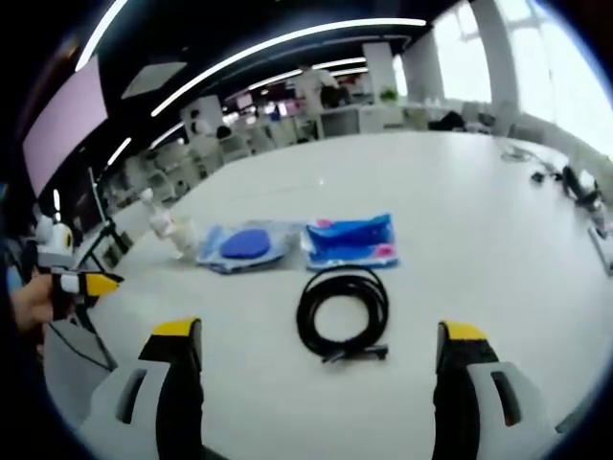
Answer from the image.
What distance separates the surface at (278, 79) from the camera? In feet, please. 12.0 feet
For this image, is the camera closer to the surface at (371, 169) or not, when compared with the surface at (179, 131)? yes
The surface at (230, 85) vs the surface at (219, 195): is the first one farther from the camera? yes
